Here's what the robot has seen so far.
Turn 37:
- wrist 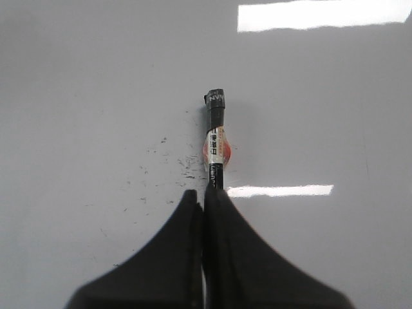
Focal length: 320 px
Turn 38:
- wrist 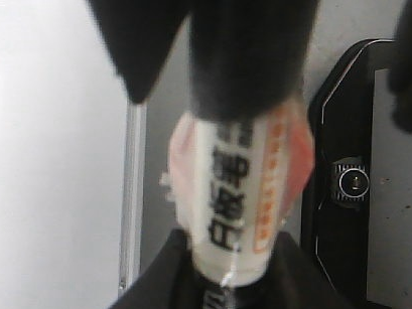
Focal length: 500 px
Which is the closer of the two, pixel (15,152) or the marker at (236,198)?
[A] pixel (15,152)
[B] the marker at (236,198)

B

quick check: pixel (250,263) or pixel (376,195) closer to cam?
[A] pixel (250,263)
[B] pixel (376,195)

A

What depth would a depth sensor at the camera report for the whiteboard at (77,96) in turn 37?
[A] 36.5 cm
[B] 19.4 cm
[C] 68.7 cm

A

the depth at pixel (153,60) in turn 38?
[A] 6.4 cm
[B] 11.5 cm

A

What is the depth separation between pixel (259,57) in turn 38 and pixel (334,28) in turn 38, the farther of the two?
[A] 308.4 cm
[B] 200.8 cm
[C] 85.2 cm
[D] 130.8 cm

C

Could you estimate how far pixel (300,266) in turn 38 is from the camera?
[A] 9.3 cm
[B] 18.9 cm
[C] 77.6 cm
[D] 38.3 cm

A

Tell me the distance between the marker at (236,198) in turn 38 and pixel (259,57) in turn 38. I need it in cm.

2.3 cm

